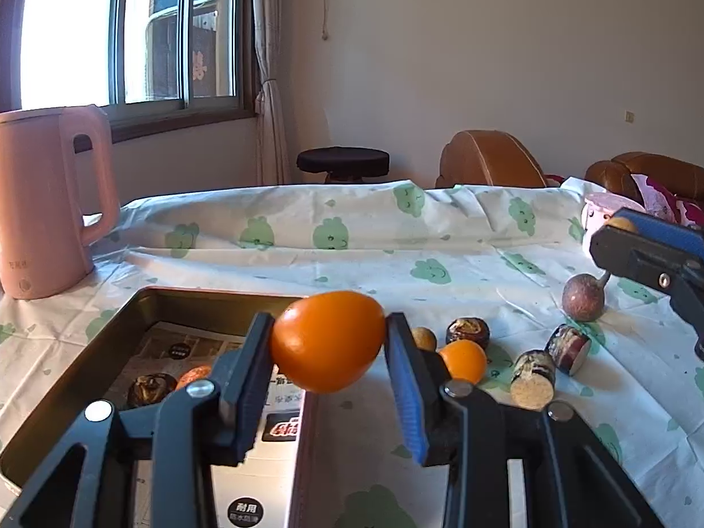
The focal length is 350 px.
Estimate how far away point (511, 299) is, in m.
0.315
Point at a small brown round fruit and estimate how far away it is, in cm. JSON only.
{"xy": [464, 329], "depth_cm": 25.1}
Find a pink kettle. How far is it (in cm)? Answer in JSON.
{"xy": [39, 236], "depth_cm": 29.3}
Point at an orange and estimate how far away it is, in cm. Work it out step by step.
Position in the image: (328, 337)
Opposite edges: (322, 293), (334, 391)
Size in pixels = √((334 − 322)² + (391 − 293)²) = 99 px
True size ≈ 3.1 cm
Depth = focal length × true size / size in pixels = 350 × 3.1 / 99 = 11.0 cm
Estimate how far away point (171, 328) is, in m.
0.267
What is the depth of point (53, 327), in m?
0.252
